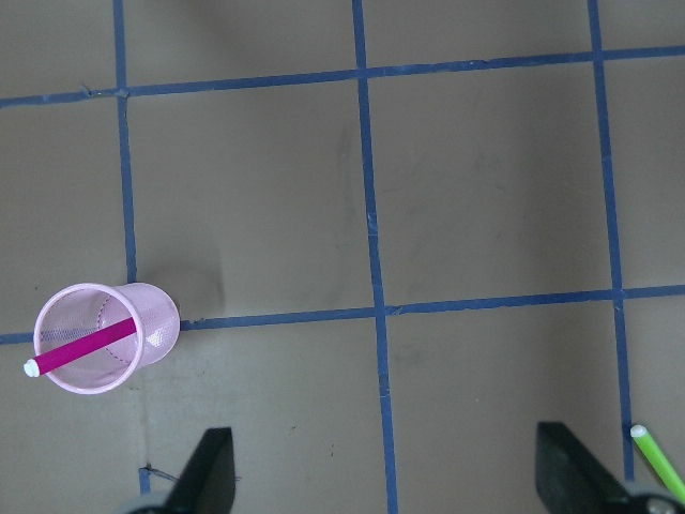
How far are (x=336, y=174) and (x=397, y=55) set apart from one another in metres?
0.13

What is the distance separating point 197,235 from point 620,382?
1.466 feet

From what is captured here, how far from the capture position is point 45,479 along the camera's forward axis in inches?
19.68

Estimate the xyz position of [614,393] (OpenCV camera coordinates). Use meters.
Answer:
(0.269, 0.136, 0.494)

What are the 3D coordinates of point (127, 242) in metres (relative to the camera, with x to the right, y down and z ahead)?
(-0.218, -0.015, 0.501)

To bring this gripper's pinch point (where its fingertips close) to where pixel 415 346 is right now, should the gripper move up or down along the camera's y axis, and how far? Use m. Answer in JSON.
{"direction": "down", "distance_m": 0.031}

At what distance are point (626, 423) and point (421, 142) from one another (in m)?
0.35

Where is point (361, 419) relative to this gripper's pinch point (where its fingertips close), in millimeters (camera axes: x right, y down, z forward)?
(5, 104, 337)

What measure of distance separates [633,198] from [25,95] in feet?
2.04

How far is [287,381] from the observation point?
0.50 metres

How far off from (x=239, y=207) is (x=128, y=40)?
204 millimetres

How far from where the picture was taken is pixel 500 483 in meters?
0.49

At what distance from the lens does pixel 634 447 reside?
19.40 inches

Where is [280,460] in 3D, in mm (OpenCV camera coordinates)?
(-64, 204, 497)

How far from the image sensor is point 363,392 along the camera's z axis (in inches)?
19.56

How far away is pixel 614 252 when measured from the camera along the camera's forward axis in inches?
19.50

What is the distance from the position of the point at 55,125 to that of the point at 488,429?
0.53 m

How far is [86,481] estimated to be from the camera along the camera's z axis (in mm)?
499

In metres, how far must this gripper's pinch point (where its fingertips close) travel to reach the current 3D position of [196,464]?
0.06

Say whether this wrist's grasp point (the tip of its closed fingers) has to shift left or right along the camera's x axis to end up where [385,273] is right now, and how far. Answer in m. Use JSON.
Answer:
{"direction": "right", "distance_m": 0.029}

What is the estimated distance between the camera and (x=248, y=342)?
49.8 cm

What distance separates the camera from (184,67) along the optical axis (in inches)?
19.75
